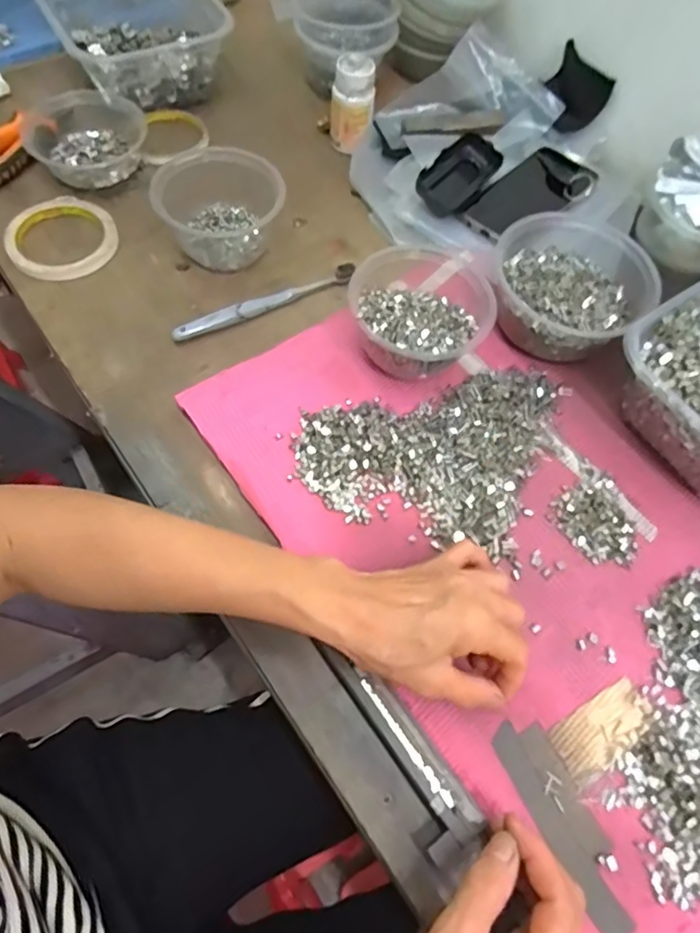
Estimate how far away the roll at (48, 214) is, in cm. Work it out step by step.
Edge pixels: (3, 239), (119, 239)
Actual size parallel to the image plane ≈ 11.0 cm
Apparent size = 119 - 3 = 116 px
Focal length ≈ 570 px
Depth = focal length * actual size / apparent size = 570 * 11.0 / 116 = 54.1 cm
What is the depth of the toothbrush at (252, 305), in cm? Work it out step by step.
Edge pixels: (172, 337), (354, 271)
Actual size parallel to the image plane ≈ 17.7 cm
Apparent size = sqrt((354 - 172)^2 + (337 - 271)^2) = 194 px
Depth = focal length * actual size / apparent size = 570 * 17.7 / 194 = 52.0 cm
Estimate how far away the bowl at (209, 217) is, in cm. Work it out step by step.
Edge pixels: (148, 197), (285, 197)
Actual size parallel to the image plane ≈ 12.9 cm
Apparent size = 285 - 148 = 137 px
Depth = focal length * actual size / apparent size = 570 * 12.9 / 137 = 53.7 cm
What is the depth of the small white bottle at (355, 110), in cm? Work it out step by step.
Edge pixels: (356, 52), (348, 155)
Actual size parallel to the image plane ≈ 10.9 cm
Apparent size = sqrt((356 - 348)^2 + (155 - 52)^2) = 103 px
Depth = focal length * actual size / apparent size = 570 * 10.9 / 103 = 60.3 cm
